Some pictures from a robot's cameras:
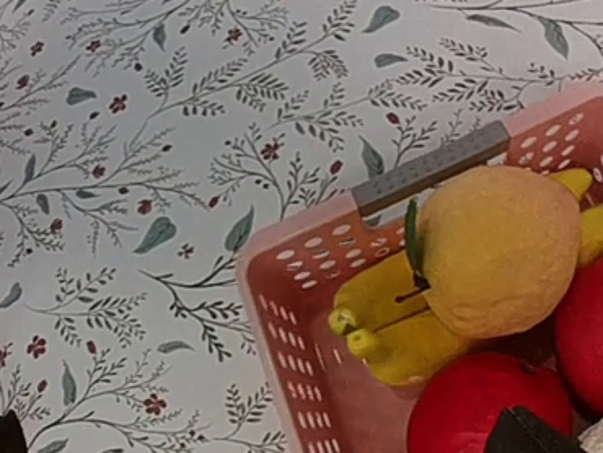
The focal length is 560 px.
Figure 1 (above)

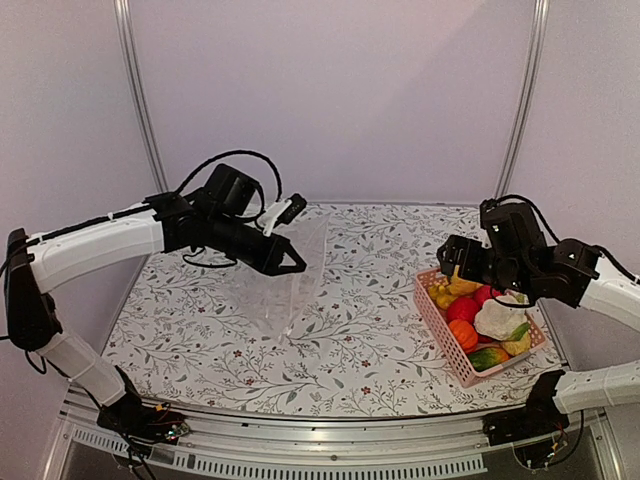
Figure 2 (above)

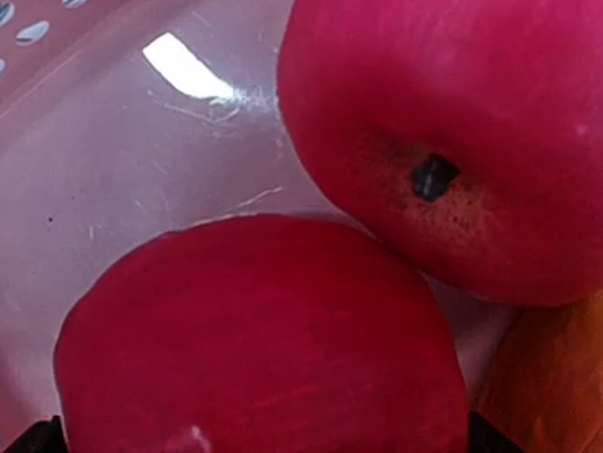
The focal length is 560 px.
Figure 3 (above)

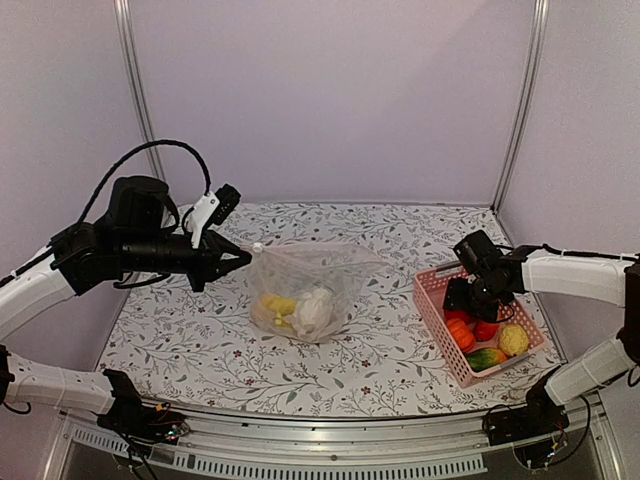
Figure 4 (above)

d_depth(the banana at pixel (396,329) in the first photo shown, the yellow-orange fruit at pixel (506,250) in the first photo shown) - 4.8 centimetres
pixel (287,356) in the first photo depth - 26.2 centimetres
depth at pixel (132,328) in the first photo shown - 35.0 centimetres
